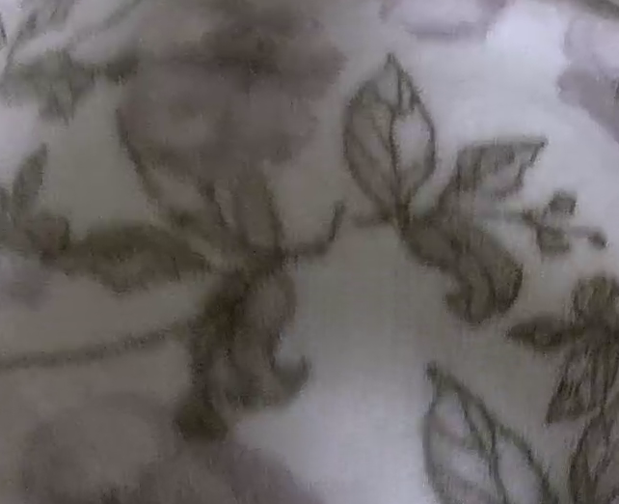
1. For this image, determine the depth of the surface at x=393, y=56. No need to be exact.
around 17 centimeters
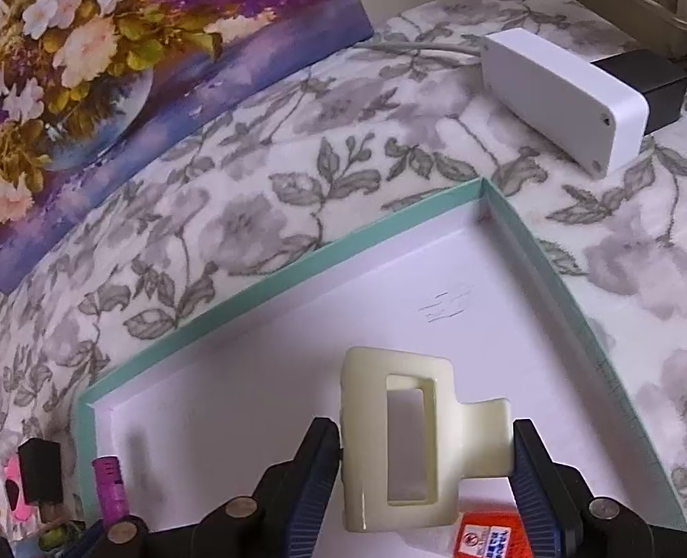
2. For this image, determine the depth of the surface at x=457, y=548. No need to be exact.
around 13 centimeters
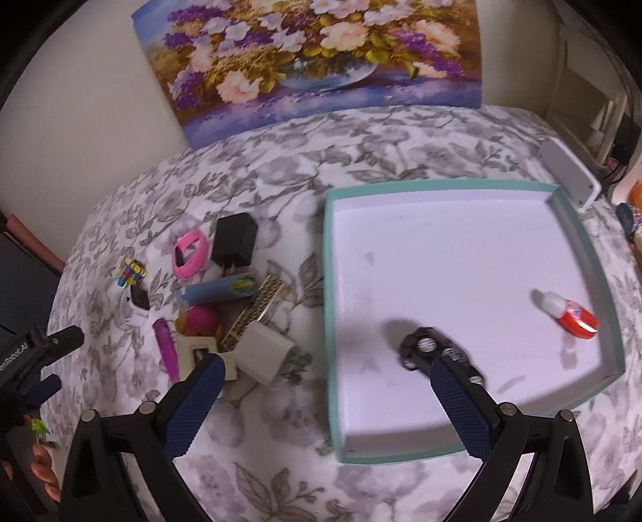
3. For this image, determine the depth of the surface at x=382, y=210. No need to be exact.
around 24 centimeters
